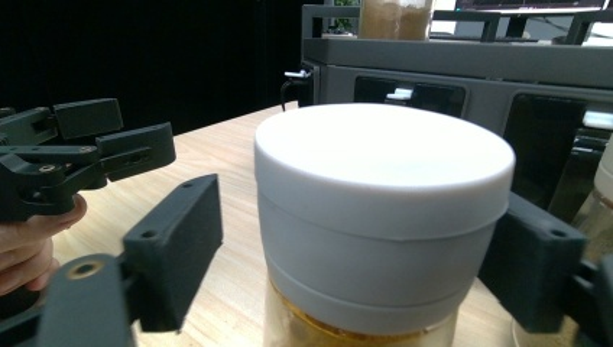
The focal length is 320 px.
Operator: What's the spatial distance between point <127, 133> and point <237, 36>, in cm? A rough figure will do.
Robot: 156 cm
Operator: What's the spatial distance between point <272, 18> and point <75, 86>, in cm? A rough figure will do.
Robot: 93 cm
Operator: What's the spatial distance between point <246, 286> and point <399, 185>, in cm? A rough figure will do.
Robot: 21 cm
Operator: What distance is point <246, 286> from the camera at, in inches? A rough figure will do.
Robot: 10 in
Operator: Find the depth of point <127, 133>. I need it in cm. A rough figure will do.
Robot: 19 cm
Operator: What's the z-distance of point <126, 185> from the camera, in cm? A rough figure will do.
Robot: 40 cm
